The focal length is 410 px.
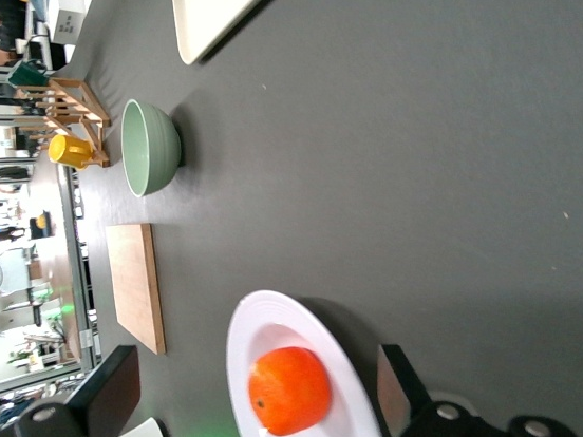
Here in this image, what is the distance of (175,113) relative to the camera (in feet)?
1.854

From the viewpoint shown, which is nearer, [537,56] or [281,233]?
[537,56]

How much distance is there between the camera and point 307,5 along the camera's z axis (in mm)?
314

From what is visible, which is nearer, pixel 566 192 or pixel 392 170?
pixel 566 192

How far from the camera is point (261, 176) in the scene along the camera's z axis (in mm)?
403

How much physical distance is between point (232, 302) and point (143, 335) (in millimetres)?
413

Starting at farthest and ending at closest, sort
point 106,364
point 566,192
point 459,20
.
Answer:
1. point 459,20
2. point 566,192
3. point 106,364

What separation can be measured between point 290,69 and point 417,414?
11.58 inches

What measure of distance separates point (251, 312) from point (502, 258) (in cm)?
23.6

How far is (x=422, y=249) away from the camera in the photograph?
25.3cm

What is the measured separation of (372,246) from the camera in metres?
0.289

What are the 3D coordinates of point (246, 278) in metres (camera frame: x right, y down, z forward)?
(-0.050, 0.066, 0.454)

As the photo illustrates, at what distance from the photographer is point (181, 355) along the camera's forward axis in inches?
26.25

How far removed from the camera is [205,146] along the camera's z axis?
0.497 meters

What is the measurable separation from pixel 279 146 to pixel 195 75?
19.9 centimetres

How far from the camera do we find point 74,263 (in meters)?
1.817

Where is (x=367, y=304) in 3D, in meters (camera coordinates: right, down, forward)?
(0.055, 0.063, 0.301)

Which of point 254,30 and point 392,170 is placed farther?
point 254,30

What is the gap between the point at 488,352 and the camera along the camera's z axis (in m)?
0.226

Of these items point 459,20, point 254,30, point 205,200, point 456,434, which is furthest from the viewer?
point 205,200

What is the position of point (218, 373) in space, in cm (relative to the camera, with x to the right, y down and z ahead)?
(-10.0, 20.9, 54.9)

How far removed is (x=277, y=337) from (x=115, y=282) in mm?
709

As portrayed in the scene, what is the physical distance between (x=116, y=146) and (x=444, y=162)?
2.567ft
